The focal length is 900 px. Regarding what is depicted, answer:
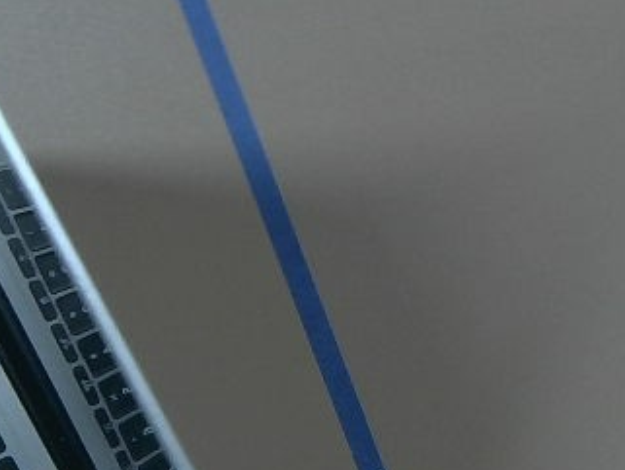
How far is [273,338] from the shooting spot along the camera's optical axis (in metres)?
0.35

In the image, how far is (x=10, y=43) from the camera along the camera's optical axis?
1.174 feet

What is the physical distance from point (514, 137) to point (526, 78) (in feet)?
0.07

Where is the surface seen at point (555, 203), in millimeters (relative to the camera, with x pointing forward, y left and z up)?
(339, -92, 12)

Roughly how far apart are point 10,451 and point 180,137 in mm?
132

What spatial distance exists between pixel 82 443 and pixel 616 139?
0.23m

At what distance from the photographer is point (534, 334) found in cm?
34.0

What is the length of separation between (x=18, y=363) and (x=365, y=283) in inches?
5.19

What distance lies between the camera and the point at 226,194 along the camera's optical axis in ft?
1.15

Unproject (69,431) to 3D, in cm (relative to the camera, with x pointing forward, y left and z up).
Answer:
(34.2, 9.1, -7.4)

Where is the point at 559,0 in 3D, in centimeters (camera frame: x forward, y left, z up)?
(33.8, -9.3, 8.8)

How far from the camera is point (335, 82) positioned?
1.138 ft

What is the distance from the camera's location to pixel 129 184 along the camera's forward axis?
1.163ft

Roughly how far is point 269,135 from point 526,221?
0.339 feet

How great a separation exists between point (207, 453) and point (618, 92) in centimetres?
21.0

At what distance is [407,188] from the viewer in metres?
0.34

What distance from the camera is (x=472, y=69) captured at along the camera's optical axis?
34.2cm

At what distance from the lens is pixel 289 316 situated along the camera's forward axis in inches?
13.74
